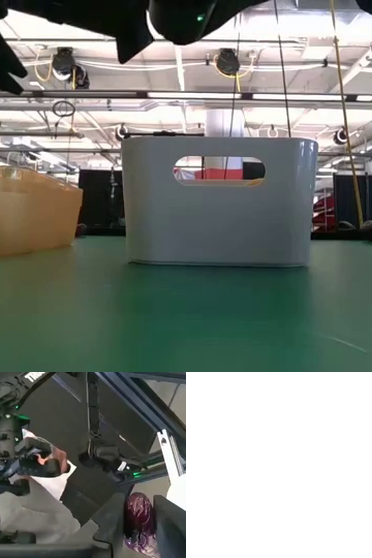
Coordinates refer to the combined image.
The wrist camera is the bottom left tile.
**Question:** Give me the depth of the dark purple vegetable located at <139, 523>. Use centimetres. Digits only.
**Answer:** 9

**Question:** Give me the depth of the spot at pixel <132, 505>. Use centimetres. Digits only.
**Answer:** 9

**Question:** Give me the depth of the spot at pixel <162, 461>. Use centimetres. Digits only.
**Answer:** 49

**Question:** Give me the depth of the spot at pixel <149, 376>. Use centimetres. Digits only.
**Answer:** 28

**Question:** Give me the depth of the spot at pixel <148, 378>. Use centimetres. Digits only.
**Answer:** 28

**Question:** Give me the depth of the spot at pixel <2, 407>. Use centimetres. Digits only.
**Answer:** 44

